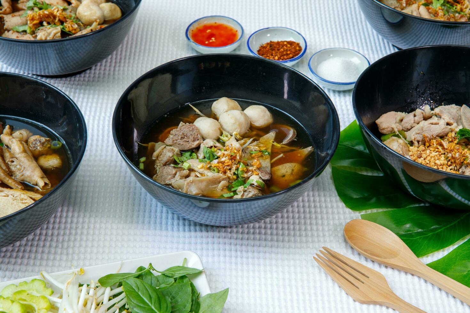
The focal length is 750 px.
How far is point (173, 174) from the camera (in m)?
0.640
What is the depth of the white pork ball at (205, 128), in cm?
67.7
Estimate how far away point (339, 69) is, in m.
0.799
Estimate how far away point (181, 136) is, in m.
0.667
